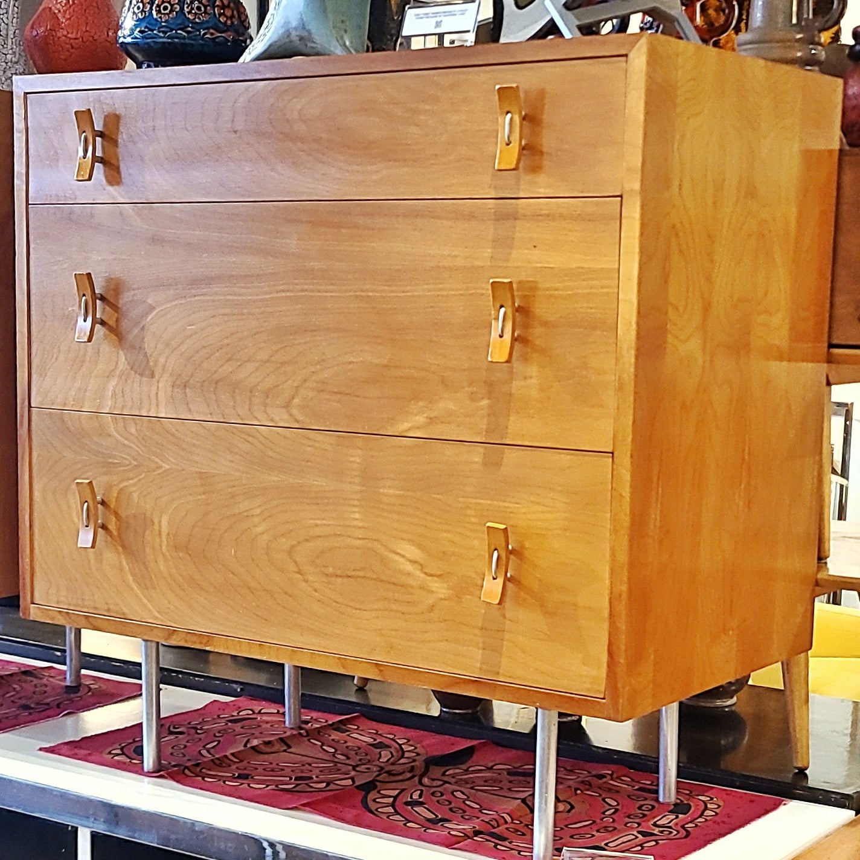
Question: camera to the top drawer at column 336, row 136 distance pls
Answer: approx. 260 centimetres

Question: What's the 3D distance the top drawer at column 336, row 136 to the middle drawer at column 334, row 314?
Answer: approx. 21 centimetres

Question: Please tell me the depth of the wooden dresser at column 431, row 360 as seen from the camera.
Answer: approx. 257 centimetres

